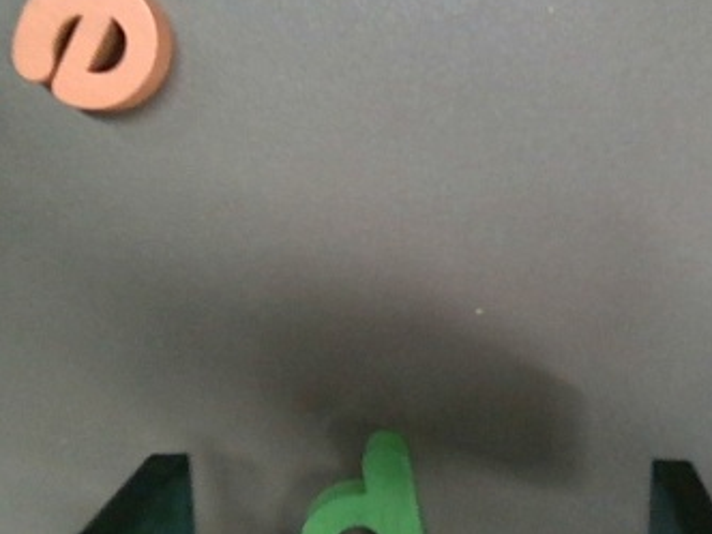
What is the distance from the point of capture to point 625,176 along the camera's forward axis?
15.8 centimetres

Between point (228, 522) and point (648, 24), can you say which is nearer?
point (648, 24)

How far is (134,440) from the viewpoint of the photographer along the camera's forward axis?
7.08 inches

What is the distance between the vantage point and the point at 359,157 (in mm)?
164

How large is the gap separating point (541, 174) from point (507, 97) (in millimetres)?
17

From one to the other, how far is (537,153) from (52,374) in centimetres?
10.6

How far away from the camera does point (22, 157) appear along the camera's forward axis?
172 millimetres

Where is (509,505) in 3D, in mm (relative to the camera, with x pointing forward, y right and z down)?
(173, 32, 49)

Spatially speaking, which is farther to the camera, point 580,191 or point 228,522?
point 228,522

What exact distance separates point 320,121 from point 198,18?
31 mm

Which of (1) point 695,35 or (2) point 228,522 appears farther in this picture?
(2) point 228,522

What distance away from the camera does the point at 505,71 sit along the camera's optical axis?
15.8cm

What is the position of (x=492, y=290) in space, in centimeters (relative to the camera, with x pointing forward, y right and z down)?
(16.5, 2.7, 0.5)

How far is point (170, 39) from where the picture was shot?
0.533 feet

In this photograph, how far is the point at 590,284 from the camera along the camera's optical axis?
0.163 meters

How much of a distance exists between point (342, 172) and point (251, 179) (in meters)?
0.018

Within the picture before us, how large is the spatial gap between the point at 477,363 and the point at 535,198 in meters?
0.035

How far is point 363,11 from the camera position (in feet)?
0.522

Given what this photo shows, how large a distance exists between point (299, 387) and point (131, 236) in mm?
45

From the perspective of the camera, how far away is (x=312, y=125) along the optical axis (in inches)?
6.46

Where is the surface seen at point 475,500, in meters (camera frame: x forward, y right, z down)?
(0.174, 0.025, 0.048)
